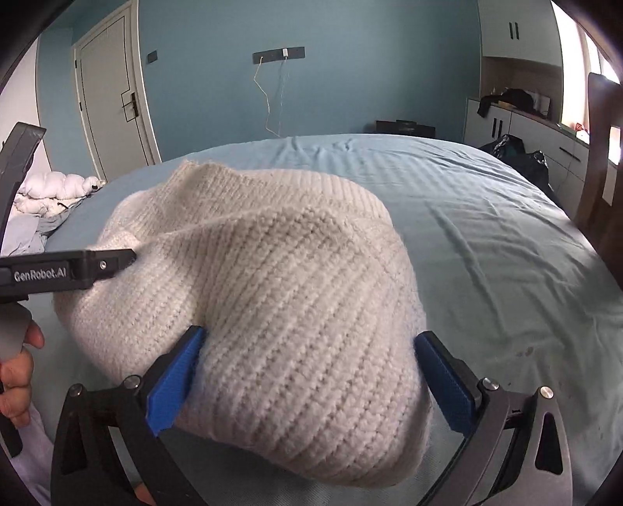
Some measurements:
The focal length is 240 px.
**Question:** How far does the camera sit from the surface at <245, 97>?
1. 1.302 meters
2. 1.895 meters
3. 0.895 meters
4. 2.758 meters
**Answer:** 1

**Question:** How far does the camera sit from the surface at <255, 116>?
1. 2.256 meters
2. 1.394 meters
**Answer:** 2

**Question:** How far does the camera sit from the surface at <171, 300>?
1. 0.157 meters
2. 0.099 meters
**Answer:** 2

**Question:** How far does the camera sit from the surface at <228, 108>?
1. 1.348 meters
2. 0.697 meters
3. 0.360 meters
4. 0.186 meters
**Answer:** 1

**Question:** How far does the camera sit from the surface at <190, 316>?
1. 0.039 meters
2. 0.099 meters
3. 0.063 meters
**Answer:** 2

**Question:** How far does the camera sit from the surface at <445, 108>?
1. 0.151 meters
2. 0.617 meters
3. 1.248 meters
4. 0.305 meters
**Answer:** 3

